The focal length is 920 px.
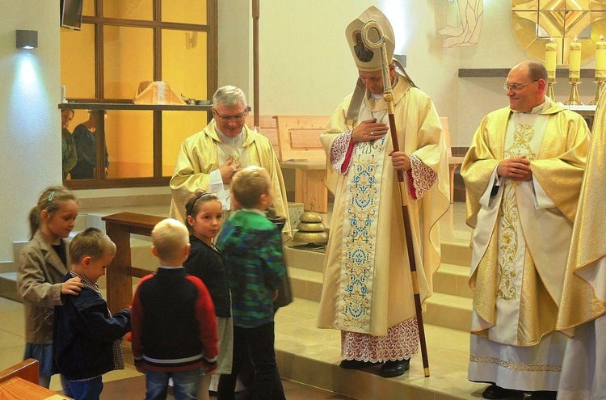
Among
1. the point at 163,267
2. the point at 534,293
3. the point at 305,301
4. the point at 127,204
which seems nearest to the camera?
the point at 163,267

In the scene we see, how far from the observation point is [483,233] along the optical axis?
14.3 feet

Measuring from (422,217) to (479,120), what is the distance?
6.71 m

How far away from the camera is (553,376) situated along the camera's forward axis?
4.15m

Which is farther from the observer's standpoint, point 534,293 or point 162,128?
point 162,128

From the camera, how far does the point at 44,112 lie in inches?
316

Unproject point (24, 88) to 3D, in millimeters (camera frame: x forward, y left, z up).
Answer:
(7875, 2390, 957)

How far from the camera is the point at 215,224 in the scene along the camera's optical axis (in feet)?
12.2

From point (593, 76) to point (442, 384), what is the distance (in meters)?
6.88

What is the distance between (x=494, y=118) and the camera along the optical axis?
4492 millimetres

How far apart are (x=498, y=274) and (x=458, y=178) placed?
6.45 metres

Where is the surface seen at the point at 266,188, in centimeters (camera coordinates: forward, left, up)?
(371, 15, 5)

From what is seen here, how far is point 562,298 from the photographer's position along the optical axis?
13.0 ft

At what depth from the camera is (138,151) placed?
33.2 feet

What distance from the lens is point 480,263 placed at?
4.38 meters

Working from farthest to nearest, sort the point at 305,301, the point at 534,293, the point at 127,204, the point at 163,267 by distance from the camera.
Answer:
the point at 127,204 → the point at 305,301 → the point at 534,293 → the point at 163,267

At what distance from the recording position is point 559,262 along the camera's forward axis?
13.8 feet

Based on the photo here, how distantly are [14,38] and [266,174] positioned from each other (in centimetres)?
480

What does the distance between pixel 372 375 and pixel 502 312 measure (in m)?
0.83

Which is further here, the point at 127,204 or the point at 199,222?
the point at 127,204

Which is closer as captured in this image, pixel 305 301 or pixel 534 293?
pixel 534 293

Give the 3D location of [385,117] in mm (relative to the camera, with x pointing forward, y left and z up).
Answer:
(4789, -428, 430)

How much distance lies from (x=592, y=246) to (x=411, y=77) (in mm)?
7326
